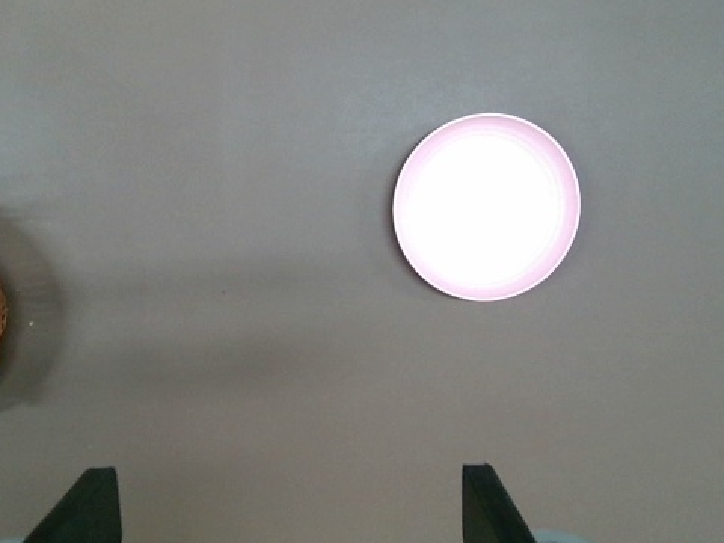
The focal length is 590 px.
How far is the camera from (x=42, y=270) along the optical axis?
635mm

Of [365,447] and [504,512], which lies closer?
[504,512]

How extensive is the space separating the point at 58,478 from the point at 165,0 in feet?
1.831

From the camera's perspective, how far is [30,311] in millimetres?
641

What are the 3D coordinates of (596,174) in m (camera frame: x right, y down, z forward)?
(0.252, -0.105, 0.640)

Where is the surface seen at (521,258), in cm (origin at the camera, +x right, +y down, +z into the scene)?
(17.2, -1.4, 64.3)

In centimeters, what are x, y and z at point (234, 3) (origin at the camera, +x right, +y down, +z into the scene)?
(-13.4, -28.1, 59.9)

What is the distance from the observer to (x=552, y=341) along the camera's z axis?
26.27 inches

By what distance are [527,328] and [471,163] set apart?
0.637 feet

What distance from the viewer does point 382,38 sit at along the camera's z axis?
610 mm

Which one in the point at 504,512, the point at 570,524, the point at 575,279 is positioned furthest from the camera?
the point at 570,524

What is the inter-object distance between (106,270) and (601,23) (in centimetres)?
59.5

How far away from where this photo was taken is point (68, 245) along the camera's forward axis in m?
0.631

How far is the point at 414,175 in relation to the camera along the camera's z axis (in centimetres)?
62.2

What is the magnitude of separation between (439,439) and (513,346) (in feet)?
0.449

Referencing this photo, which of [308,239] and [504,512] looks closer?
[504,512]

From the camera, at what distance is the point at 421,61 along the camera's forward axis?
0.615 m

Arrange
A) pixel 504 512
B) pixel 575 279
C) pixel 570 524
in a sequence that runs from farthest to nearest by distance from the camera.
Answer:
pixel 570 524 → pixel 575 279 → pixel 504 512

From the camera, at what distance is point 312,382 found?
26.18 inches

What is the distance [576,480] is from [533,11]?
52.6cm

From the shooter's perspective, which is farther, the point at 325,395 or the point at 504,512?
the point at 325,395

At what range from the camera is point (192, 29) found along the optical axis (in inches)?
23.67

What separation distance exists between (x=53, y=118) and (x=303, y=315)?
34.8cm
